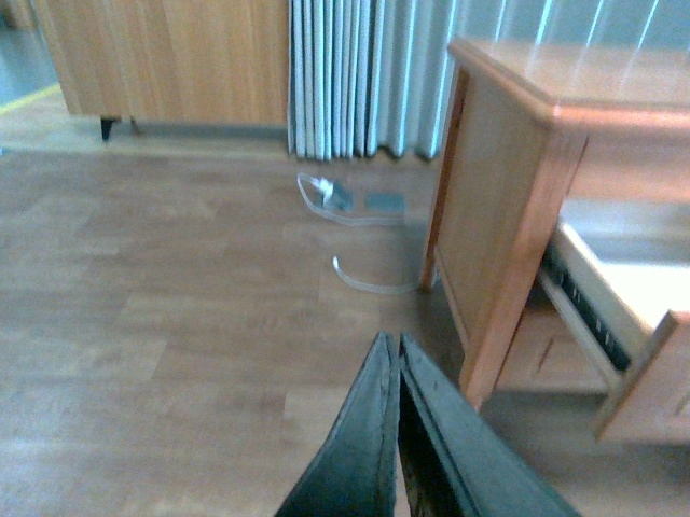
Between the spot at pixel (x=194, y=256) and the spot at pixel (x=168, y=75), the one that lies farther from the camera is the spot at pixel (x=168, y=75).
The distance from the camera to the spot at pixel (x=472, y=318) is 61.8 cm.
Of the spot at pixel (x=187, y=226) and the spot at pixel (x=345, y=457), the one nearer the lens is the spot at pixel (x=345, y=457).
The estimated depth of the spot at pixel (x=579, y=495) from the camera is 60.4 cm.
